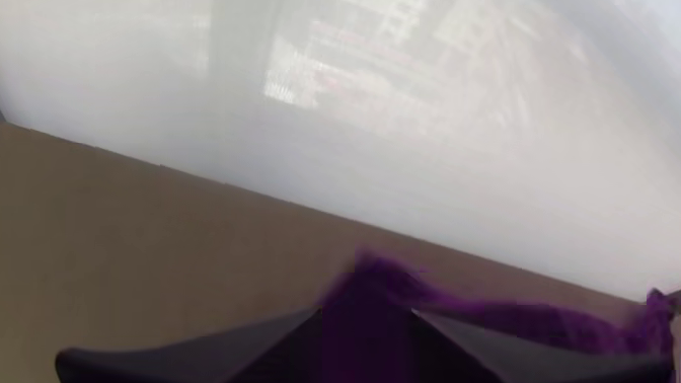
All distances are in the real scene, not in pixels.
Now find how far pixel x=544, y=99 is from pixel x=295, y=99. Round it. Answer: Roughly 26 cm
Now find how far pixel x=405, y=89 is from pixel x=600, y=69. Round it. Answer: Roughly 27 cm
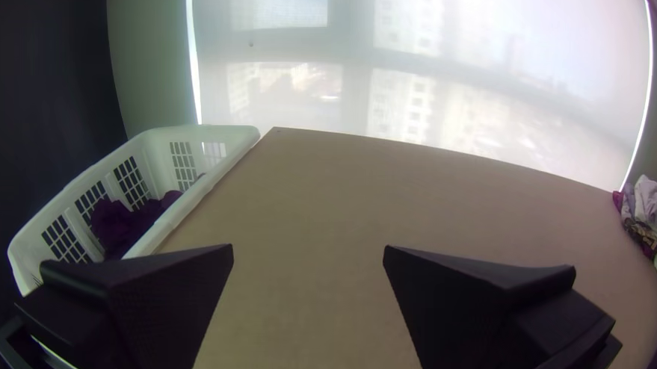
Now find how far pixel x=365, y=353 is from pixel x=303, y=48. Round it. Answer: Roughly 74 cm
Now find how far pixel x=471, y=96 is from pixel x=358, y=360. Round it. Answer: Roughly 76 cm
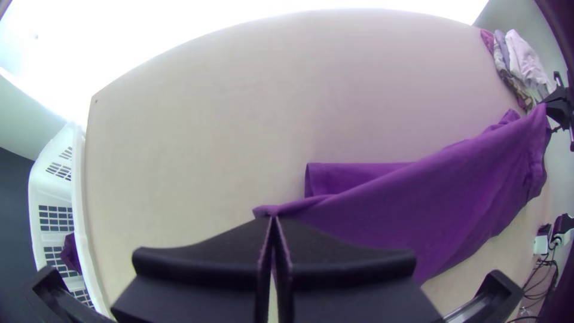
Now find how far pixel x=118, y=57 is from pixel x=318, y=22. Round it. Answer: Roughly 53 cm
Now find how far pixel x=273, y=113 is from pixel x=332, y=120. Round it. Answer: Roughly 7 cm
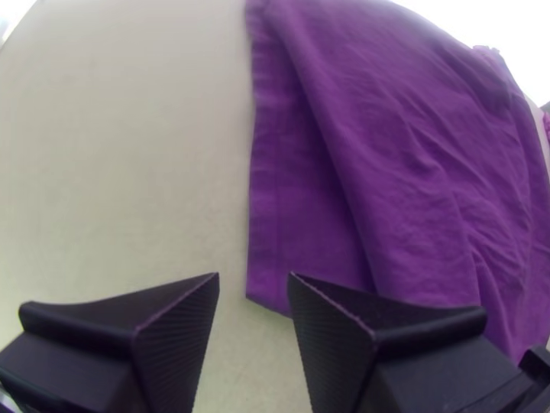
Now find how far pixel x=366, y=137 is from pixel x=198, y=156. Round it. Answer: Roughly 11 cm
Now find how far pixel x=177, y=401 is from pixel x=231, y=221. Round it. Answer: Roughly 11 cm
